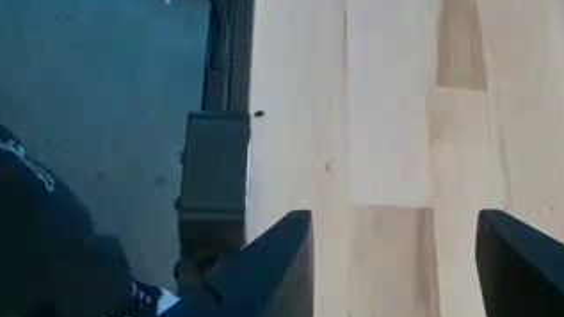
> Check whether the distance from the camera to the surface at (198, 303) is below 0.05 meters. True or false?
false
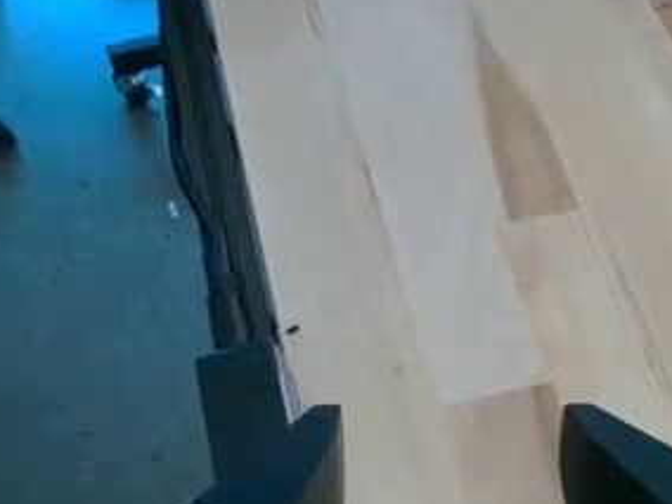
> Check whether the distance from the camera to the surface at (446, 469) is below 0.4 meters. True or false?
true
